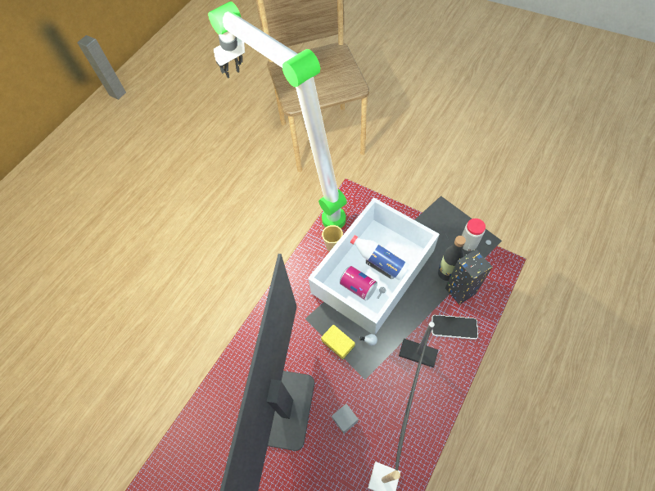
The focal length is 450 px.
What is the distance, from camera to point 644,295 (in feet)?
6.92

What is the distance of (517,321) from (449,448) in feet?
2.15

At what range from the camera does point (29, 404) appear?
2006 mm

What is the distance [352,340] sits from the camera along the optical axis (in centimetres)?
141.7

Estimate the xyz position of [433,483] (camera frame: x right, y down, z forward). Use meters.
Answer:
(0.420, 0.942, 1.781)

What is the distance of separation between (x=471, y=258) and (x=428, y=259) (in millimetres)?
249

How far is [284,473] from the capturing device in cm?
128.0

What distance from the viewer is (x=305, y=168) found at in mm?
2572

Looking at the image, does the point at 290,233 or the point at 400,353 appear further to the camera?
the point at 290,233

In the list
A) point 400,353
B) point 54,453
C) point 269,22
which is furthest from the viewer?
point 269,22

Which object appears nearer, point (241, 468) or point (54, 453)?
point (241, 468)

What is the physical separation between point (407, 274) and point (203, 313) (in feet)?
3.80

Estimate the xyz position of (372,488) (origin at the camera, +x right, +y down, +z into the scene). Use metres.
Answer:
(0.123, 0.670, 1.237)

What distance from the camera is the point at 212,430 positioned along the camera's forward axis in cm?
134.4

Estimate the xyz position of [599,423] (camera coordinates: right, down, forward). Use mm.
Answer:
(1124, 735, 1856)

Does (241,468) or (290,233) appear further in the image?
(290,233)

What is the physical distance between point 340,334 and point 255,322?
11.56 inches

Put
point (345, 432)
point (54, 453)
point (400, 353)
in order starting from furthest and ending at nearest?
point (54, 453) → point (400, 353) → point (345, 432)

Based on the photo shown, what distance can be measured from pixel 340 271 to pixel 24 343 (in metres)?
1.64

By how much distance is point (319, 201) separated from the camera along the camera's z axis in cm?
156.6

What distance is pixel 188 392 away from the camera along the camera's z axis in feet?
6.55

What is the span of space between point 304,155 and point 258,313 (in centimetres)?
134.4

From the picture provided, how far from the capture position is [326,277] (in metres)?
1.55
